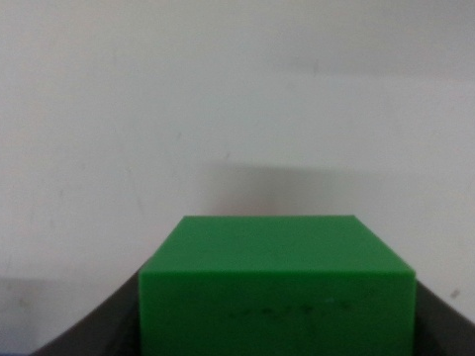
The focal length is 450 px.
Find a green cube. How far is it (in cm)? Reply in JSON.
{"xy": [277, 286], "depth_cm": 8.9}
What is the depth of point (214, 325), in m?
0.09
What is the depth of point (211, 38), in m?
0.25
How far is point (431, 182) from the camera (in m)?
0.26
